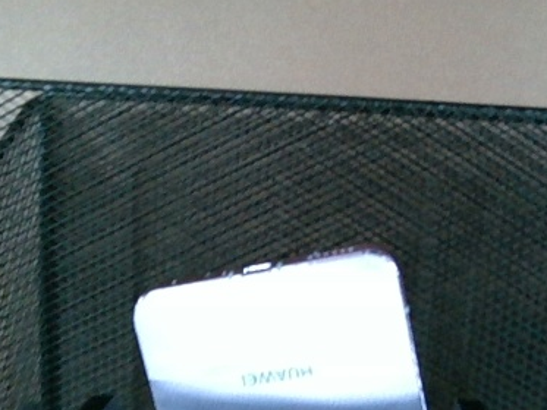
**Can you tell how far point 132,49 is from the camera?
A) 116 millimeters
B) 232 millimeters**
B

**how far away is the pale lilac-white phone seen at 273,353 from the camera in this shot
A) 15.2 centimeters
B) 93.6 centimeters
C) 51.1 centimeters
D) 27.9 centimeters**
A

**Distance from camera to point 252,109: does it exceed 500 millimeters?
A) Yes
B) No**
B

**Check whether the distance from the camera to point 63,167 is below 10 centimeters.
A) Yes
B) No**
B

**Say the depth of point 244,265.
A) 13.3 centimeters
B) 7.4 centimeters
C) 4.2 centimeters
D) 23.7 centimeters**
D

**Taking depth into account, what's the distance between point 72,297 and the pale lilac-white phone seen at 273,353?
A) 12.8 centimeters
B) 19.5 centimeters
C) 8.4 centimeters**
A

